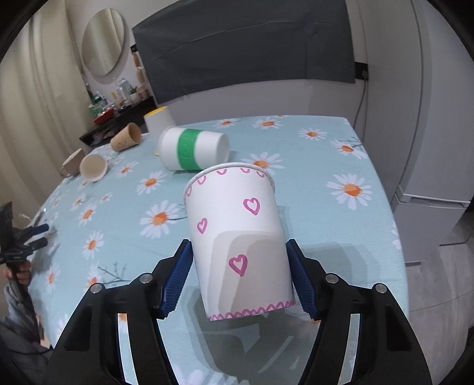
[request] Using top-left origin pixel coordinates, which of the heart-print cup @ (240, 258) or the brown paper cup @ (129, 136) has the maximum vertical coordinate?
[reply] the heart-print cup
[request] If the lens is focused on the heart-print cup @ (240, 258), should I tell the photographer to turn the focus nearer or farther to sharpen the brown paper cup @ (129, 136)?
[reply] farther
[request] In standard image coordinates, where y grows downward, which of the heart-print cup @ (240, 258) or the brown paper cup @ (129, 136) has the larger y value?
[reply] the heart-print cup
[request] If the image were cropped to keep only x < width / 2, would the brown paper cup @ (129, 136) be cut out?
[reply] no
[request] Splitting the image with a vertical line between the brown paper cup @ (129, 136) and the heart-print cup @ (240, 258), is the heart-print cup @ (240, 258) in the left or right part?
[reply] right
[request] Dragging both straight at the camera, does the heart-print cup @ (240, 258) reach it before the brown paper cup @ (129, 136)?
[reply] yes
